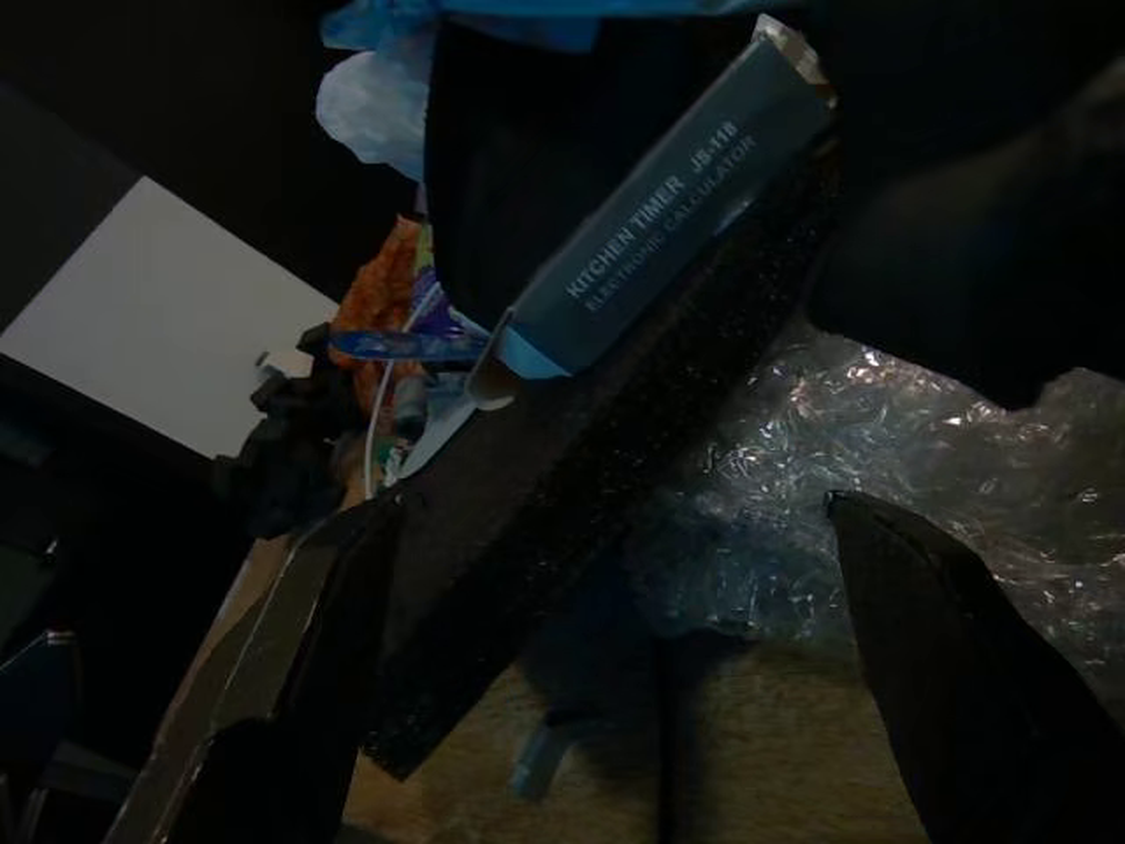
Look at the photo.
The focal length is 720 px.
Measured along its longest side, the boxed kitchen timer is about 4 inches.
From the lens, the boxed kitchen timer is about 6 inches away.
